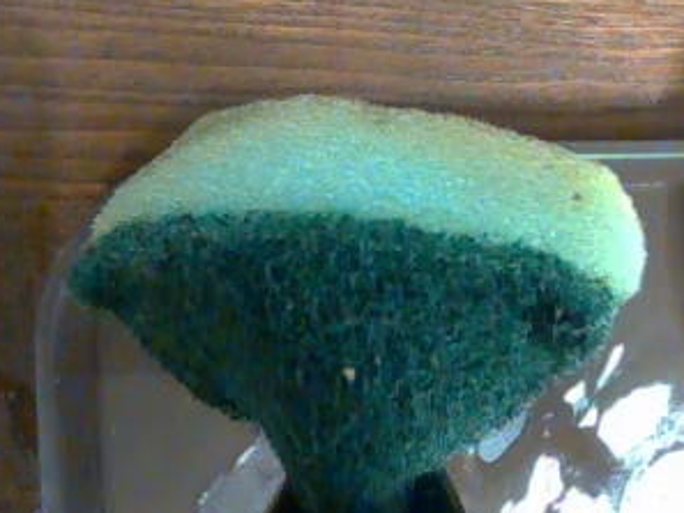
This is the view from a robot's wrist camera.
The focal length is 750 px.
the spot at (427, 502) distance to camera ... 7.4 cm
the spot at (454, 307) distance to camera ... 7.6 cm
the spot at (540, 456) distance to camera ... 24.1 cm
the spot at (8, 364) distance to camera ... 19.3 cm
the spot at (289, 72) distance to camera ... 20.5 cm
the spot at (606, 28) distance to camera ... 23.4 cm
